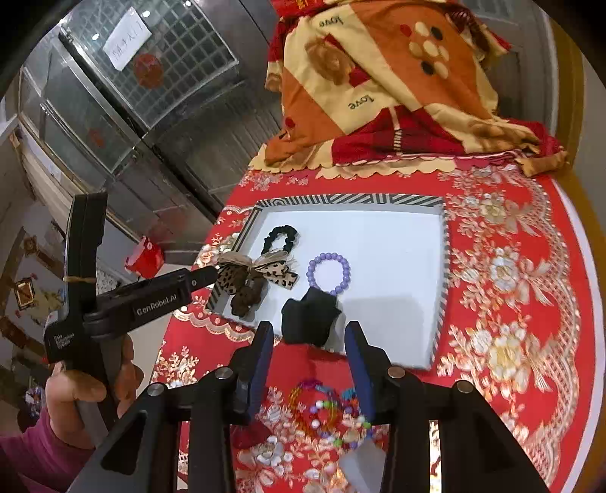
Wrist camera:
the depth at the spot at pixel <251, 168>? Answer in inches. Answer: approx. 23.2in
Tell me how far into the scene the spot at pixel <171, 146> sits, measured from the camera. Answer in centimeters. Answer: approx. 89.8cm
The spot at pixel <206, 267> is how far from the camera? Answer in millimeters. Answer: approx. 217mm
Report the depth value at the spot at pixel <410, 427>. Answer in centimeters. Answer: approx. 5.2cm
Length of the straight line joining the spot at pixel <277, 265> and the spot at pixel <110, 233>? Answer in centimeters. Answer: approx. 274.8cm
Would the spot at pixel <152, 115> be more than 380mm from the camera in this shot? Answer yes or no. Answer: yes
